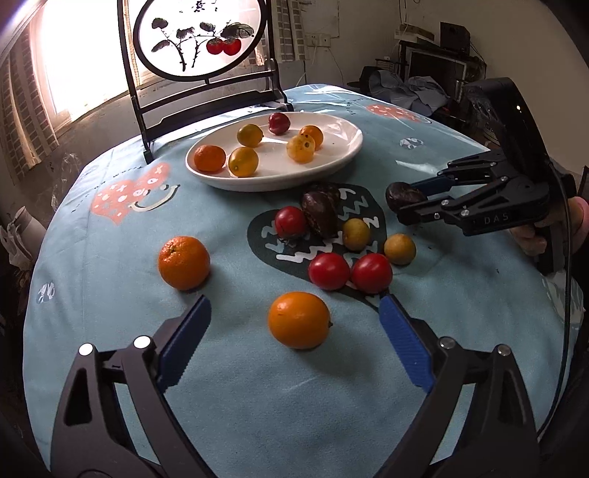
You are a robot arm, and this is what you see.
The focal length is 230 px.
- Which is nearer the left edge of the frame, the tangerine located at (183, 262) or the orange located at (299, 320)?
[A] the tangerine
[B] the orange
- A
- Would pulling the orange located at (299, 320) toward the tangerine located at (183, 262) mean dragging it to the left in the image?
[A] no
[B] yes
- B
- Scanning the photo from its right edge to its left, does the centre come before or after the blue patterned cloth located at (110, 228)?
[A] before
[B] after
- A
